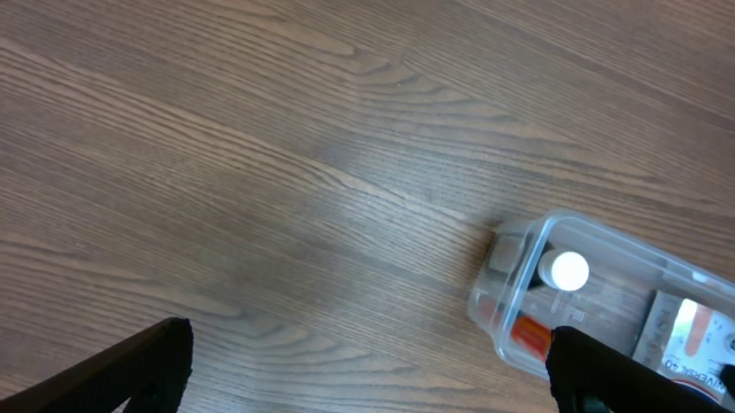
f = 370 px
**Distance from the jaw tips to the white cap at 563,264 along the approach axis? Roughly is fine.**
16 centimeters

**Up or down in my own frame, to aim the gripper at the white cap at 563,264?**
down

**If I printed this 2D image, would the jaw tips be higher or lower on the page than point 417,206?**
lower

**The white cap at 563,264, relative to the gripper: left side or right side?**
right

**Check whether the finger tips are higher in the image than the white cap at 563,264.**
no

